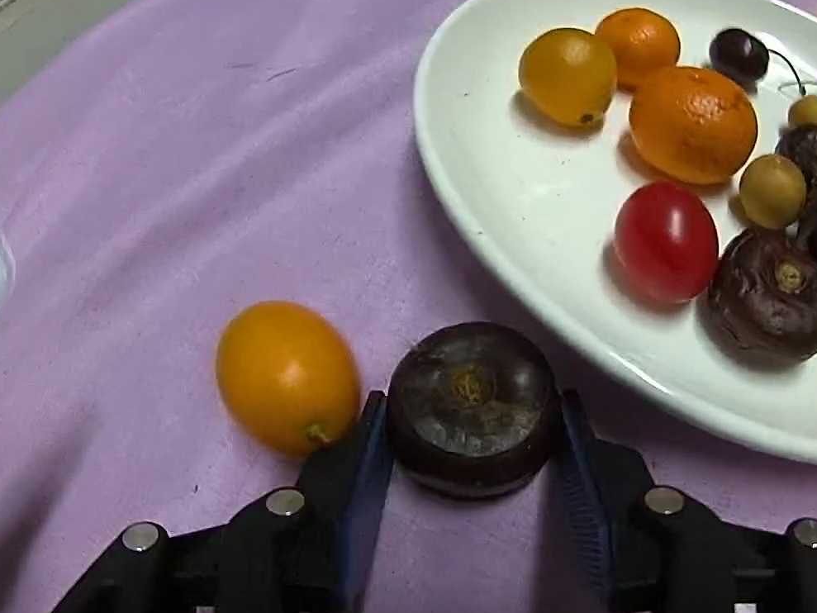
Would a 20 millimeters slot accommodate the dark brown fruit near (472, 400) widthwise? nope
